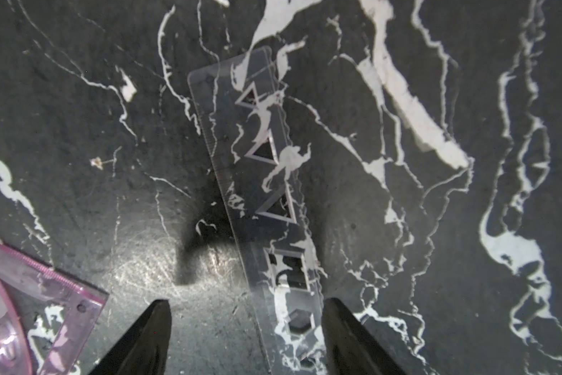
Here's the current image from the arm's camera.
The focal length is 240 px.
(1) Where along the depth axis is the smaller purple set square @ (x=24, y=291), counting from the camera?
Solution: 10.8 centimeters
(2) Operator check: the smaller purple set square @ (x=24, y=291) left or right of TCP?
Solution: left
